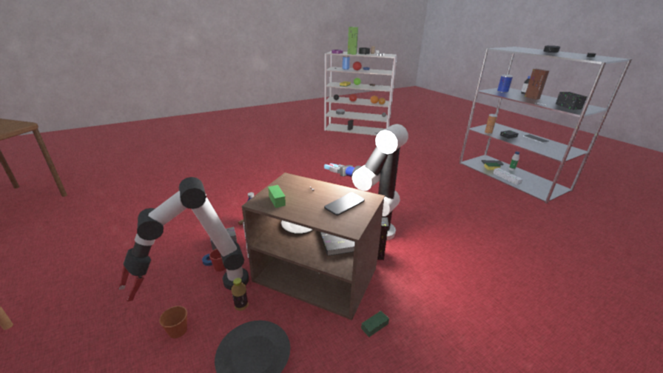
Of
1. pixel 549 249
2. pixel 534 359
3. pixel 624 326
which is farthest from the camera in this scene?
pixel 549 249

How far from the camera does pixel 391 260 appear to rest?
1536 millimetres

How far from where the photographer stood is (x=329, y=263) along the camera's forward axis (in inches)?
47.97

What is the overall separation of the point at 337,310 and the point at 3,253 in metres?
1.618

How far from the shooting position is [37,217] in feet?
5.834

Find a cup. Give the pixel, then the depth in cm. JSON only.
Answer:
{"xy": [173, 319], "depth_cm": 119.0}

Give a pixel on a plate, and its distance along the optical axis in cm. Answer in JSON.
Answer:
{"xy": [253, 349], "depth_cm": 111.9}

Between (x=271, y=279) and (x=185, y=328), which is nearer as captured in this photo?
(x=185, y=328)

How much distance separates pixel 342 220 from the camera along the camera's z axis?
1.139 m

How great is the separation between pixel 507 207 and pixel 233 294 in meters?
1.673

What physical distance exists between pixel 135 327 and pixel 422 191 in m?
1.705

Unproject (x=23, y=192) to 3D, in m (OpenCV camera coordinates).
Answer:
(-1.942, 0.035, 2.016)

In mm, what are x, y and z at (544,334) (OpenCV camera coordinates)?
(798, 557, 1200)

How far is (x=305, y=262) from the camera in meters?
1.223

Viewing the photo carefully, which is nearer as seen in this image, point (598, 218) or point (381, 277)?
point (381, 277)

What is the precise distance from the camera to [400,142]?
1424 millimetres

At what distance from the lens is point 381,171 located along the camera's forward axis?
153.1 cm

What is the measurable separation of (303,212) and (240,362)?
0.544m

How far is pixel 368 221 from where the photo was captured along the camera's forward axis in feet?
3.732

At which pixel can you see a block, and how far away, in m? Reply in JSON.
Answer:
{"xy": [277, 196], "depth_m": 1.193}
